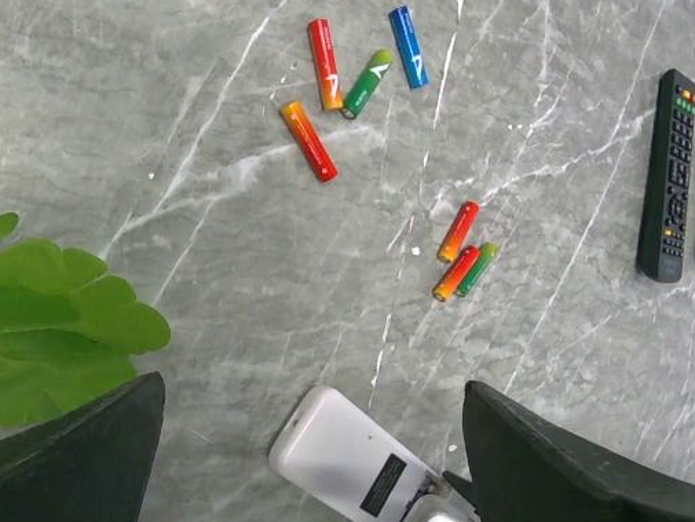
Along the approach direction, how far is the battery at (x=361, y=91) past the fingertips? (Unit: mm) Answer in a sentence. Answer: Ignoring sideways offset, the battery at (x=361, y=91) is ahead of the fingertips along the approach axis by 199 millimeters.
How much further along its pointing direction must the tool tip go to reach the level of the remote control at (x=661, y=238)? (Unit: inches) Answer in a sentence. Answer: The approach depth from the fingertips to the remote control at (x=661, y=238) is about 11.1 inches.
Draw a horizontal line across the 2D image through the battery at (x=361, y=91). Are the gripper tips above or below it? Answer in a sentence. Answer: In the 2D image, the gripper tips are below the battery at (x=361, y=91).
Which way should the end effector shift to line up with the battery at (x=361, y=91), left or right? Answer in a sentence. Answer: For alignment with the battery at (x=361, y=91), the direction of travel is right.
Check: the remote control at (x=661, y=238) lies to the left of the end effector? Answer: No.
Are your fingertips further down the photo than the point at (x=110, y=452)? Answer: No.
